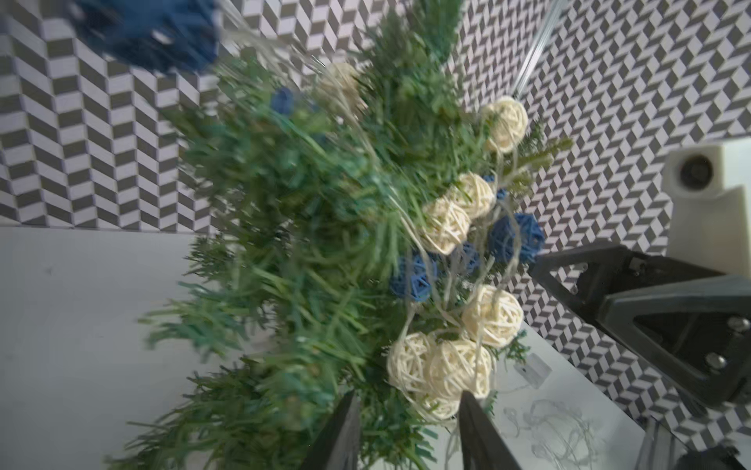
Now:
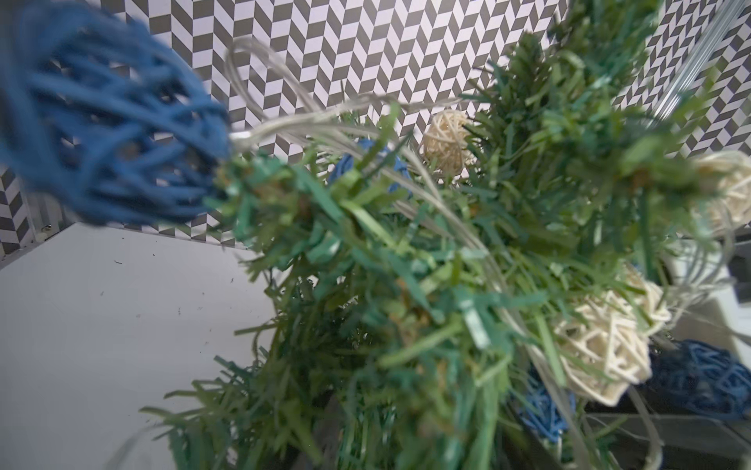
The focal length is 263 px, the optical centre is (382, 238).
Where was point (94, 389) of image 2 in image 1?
out of view
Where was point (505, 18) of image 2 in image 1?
out of view
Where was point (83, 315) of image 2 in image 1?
out of view
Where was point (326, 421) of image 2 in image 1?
moved
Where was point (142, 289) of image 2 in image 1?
out of view
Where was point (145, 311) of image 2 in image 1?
out of view
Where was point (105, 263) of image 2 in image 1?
out of view
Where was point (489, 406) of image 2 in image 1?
moved
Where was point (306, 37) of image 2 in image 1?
out of view
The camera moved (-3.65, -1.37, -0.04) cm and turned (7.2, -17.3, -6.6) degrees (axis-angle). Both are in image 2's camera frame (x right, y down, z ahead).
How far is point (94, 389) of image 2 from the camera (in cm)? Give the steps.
In image 1: out of view, so can't triangulate
Estimated depth ≈ 26.4 cm
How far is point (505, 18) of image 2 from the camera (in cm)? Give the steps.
In image 1: out of view, so can't triangulate
Estimated depth ≈ 48.4 cm
